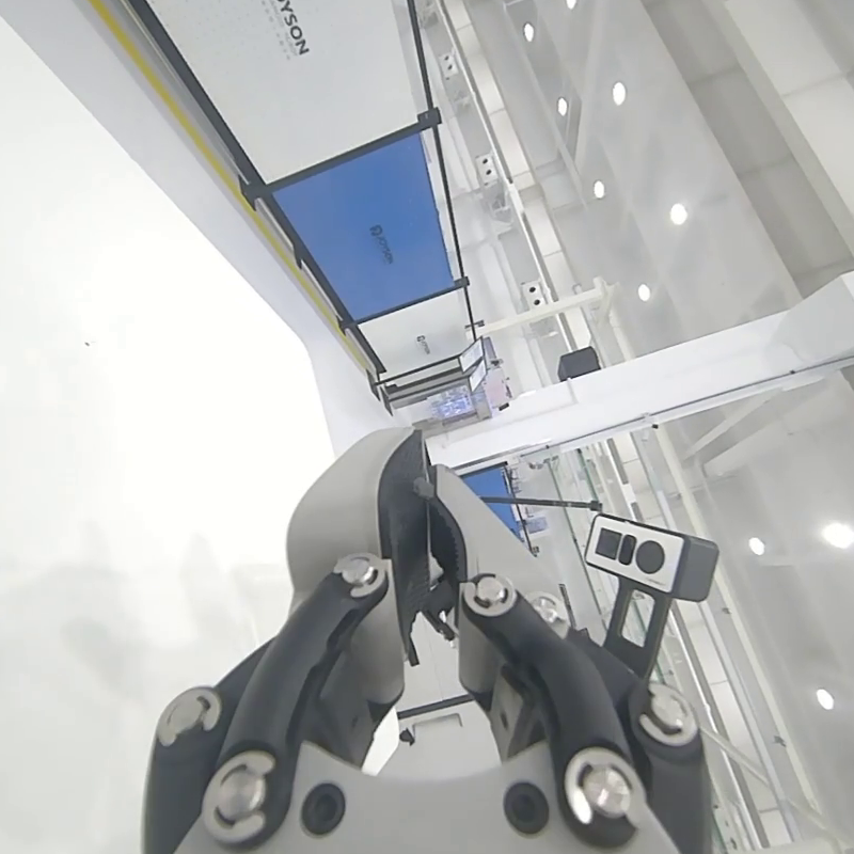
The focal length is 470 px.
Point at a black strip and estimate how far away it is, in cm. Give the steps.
Position in the image: (430, 119)
Edges: (244, 195), (439, 115)
Apparent size = sqrt((439 - 244)**2 + (195 - 115)**2) = 211 px
True size ~ 80.4 cm
Depth = focal length * true size / apparent size = 470 * 80.4 / 211 = 179.1 cm
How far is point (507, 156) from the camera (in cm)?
487.2
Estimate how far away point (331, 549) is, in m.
0.102
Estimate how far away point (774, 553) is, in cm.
380.5
